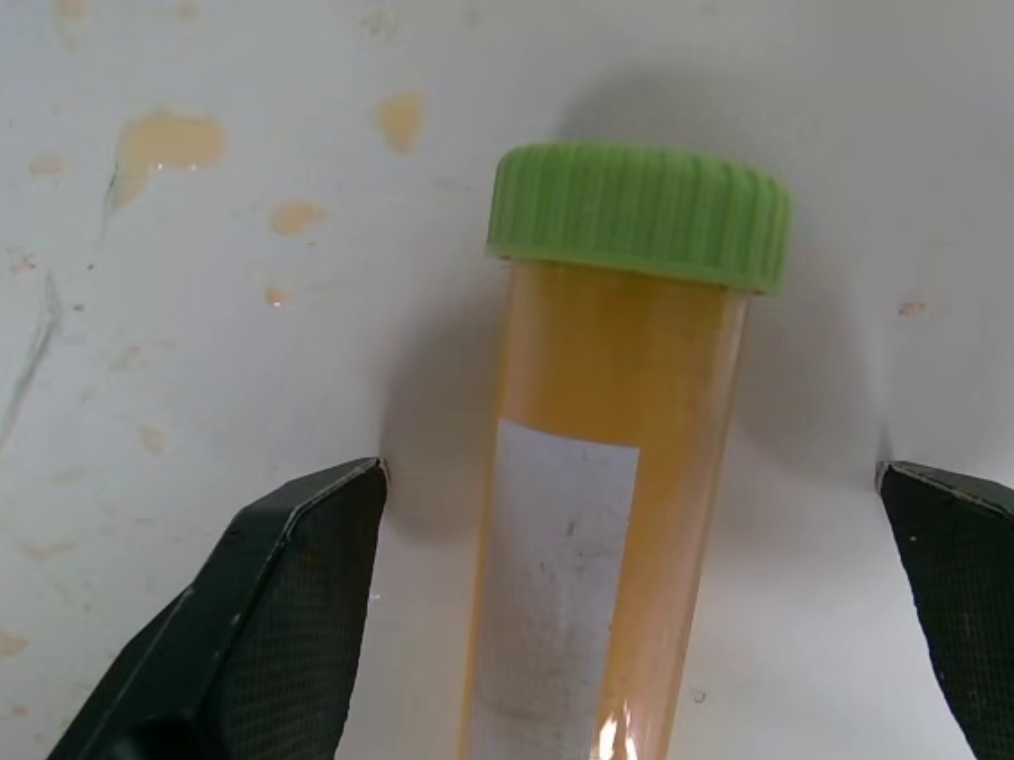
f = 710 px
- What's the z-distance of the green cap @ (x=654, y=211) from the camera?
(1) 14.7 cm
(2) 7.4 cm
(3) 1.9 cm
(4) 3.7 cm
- 2
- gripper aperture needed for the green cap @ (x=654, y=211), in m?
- 0.013 m
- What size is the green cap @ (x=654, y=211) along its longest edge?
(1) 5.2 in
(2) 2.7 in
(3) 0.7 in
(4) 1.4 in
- 4
